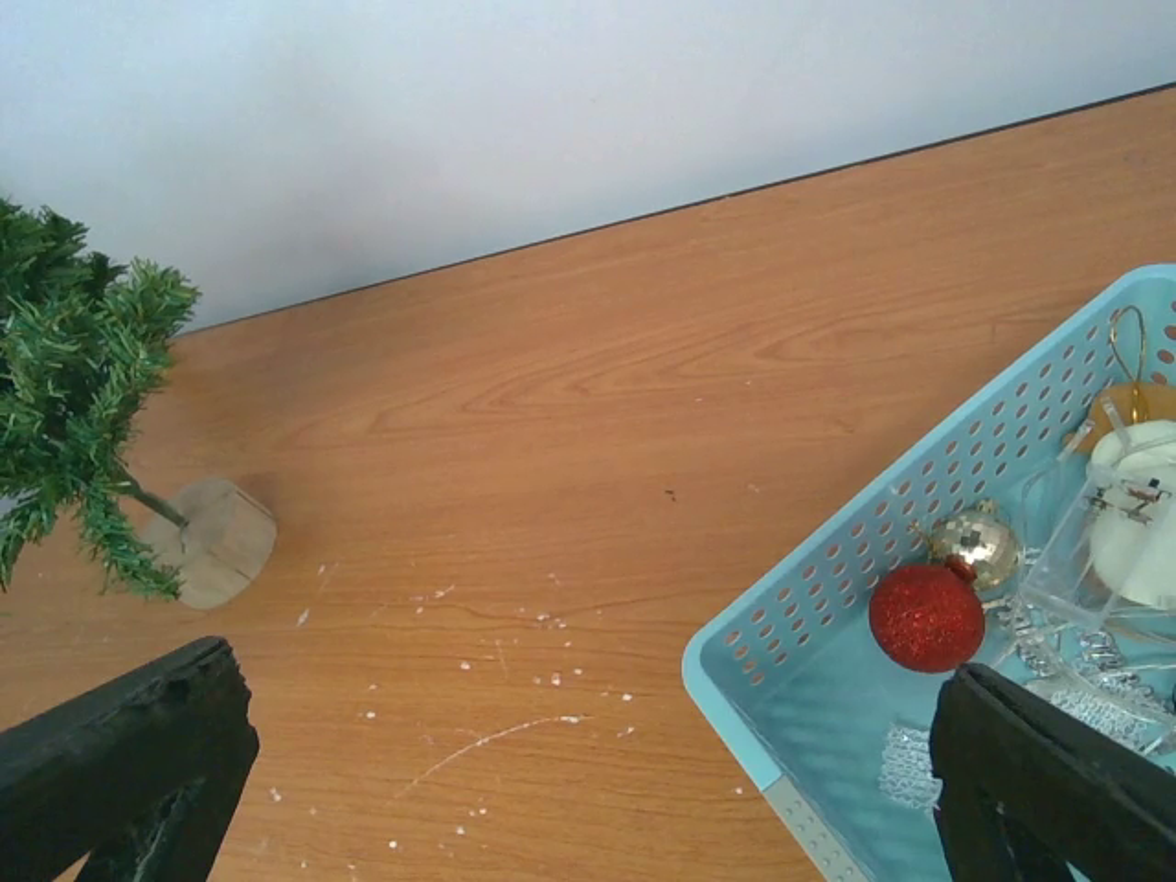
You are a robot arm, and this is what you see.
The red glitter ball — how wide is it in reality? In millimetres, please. 47 millimetres
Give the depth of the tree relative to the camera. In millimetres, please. 420 millimetres
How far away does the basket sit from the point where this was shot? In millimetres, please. 357 millimetres
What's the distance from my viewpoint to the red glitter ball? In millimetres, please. 311 millimetres
